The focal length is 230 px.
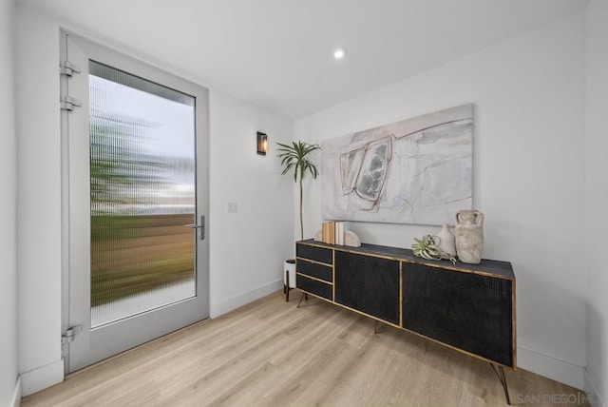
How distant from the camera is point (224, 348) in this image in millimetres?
1961

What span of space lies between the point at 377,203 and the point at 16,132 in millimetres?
2897

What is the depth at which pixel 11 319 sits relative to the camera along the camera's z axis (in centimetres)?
133

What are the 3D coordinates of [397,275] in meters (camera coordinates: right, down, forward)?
(0.80, 0.61, 1.93)

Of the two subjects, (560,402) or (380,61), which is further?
(380,61)

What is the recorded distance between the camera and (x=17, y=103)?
1476 millimetres

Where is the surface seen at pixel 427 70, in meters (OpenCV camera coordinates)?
(1.21, -1.30, 2.22)

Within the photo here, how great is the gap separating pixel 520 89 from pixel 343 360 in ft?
8.28

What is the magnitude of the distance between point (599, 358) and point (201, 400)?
241cm

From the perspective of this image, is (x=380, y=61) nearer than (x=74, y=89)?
No

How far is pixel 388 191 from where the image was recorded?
242 cm

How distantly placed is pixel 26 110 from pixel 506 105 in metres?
3.47

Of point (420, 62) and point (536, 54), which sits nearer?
point (536, 54)

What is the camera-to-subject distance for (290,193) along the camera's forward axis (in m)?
3.43

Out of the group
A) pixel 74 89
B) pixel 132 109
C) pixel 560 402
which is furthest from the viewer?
pixel 132 109

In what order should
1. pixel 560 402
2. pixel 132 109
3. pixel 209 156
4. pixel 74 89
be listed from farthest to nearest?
pixel 209 156 > pixel 132 109 > pixel 74 89 > pixel 560 402

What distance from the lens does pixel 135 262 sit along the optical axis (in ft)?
6.59

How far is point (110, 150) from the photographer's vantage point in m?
1.87

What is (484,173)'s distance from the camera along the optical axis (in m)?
1.90

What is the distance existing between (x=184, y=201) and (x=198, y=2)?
1.64 m

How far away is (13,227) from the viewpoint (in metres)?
1.39

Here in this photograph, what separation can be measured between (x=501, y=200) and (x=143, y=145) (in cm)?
309

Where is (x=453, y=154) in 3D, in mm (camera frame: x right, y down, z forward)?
(1324, -433, 2004)
